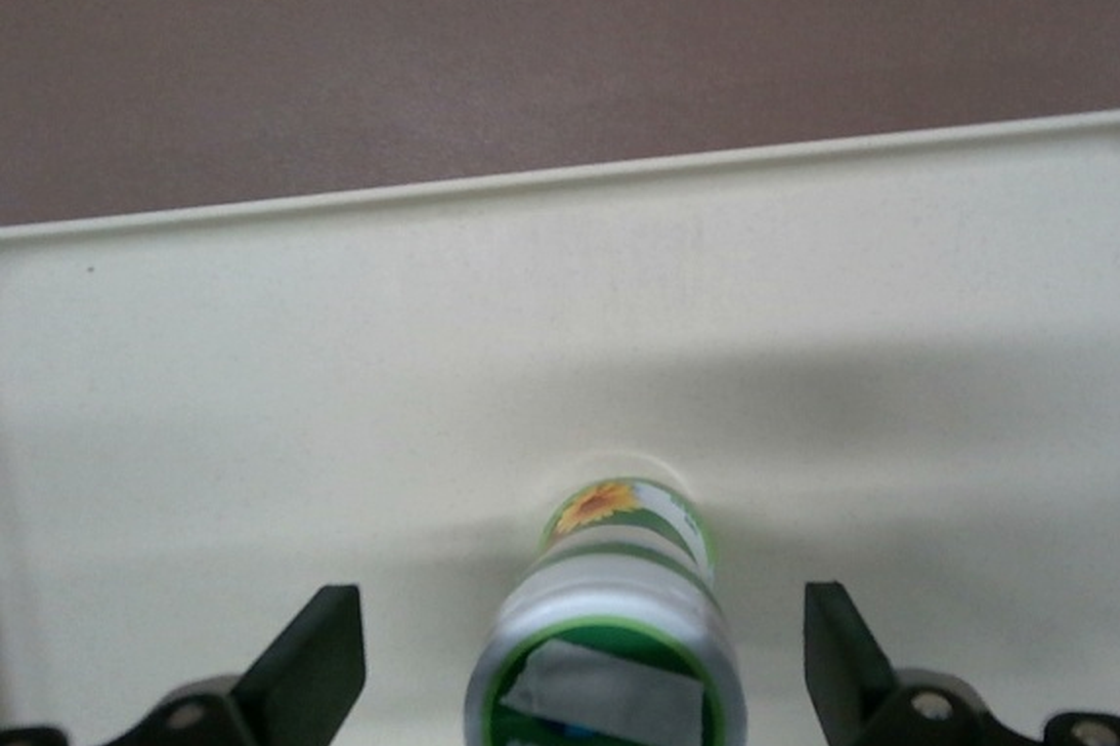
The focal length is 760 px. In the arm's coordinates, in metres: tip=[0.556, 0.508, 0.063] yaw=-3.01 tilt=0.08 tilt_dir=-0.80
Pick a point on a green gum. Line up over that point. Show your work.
Green gum: at (610, 670)
Going straight down, the gripper lands at: (587, 589)
Offset right in the picture ≈ 0.006 m
Offset up in the picture ≈ -0.009 m
Picture right, in the arm's axes = (cos(yaw), sin(yaw)) = (cos(-3.01), sin(-3.01)) = (-0.991, -0.131)
Picture up, in the arm's axes = (-sin(yaw), cos(yaw)) = (0.131, -0.991)
Move = offset right × picture right + offset up × picture up = 0.006 × (-0.991, -0.131) + (-0.009) × (0.131, -0.991) = (-0.007, 0.008) m
New position = tip + move = (0.556, 0.508) + (-0.007, 0.008) = (0.549, 0.516) m
Length of the move = √((-0.007)² + 0.008²) = 0.011 m
Lined up to begin with (within 0.02 m)? 0.011 < 0.02, so yes
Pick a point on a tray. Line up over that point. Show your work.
Tray: at (296, 370)
Going straight down, the gripper lands at: (587, 589)
Offset right in the picture ≈ -0.095 m
Offset up in the picture ≈ 0.039 m
Picture right, in the arm's axes = (cos(yaw), sin(yaw)) = (cos(-3.01), sin(-3.01)) = (-0.991, -0.131)
Picture up, in the arm's axes = (-sin(yaw), cos(yaw)) = (0.131, -0.991)
Move = offset right × picture right + offset up × picture up = -0.095 × (-0.991, -0.131) + 0.039 × (0.131, -0.991) = (0.099, -0.026) m
New position = tip + move = (0.556, 0.508) + (0.099, -0.026) = (0.655, 0.482) m
Length of the move = √(0.099² + (-0.026)²) = 0.102 m
Lined up to begin with (within 0.02 m)? 0.102 ≥ 0.02, so no
